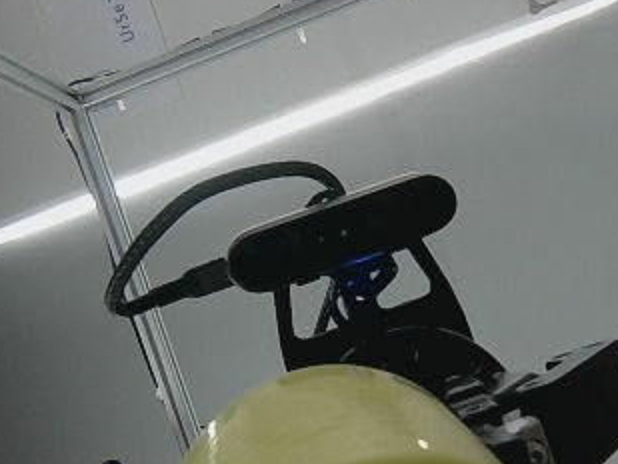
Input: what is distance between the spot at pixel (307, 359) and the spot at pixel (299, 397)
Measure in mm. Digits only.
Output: 202
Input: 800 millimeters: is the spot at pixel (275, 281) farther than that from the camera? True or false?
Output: false
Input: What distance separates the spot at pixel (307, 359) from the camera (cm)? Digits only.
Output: 36.7
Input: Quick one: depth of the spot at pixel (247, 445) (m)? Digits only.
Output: 0.151
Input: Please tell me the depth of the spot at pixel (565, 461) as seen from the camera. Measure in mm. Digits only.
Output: 240
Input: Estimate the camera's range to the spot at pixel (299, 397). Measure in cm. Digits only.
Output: 16.6
